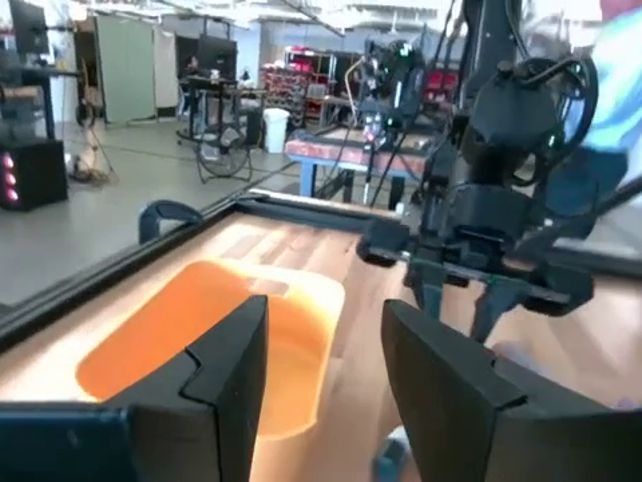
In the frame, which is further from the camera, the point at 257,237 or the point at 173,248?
the point at 257,237

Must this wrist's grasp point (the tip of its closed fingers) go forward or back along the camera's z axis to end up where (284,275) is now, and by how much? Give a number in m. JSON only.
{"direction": "forward", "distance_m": 0.281}

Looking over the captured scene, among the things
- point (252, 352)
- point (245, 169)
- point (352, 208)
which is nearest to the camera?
point (252, 352)

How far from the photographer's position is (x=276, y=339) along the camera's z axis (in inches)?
16.32

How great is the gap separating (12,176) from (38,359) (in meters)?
3.414

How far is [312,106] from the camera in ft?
15.843

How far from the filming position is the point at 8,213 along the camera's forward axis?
10.261ft

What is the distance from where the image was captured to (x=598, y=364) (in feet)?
1.498

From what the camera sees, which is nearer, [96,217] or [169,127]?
[96,217]

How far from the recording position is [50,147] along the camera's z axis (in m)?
3.272

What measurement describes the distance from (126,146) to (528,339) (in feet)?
17.891

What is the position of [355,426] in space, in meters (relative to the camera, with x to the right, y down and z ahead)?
(0.026, 0.144, 0.337)

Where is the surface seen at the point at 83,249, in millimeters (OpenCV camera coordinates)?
(-1512, 55, 2658)

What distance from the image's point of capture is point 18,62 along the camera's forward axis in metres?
3.071

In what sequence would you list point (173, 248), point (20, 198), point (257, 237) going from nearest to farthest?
1. point (173, 248)
2. point (257, 237)
3. point (20, 198)

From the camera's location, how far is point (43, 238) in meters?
2.758

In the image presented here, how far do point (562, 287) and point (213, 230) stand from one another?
521 mm

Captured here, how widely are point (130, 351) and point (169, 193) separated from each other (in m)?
3.850

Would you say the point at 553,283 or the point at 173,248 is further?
the point at 173,248

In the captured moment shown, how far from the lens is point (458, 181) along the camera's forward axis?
419mm

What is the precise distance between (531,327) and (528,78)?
28.8 cm

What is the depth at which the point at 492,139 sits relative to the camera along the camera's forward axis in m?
0.352

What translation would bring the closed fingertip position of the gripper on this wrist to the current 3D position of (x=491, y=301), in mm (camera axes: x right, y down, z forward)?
(136, 30, 253)

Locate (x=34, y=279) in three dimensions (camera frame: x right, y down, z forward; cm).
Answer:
(-157.0, 20.8, 226.0)

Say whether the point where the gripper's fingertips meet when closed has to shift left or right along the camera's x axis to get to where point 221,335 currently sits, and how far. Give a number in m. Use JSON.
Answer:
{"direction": "left", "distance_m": 0.022}

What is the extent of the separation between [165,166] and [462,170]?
4704mm

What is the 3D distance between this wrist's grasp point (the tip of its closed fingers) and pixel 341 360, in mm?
320
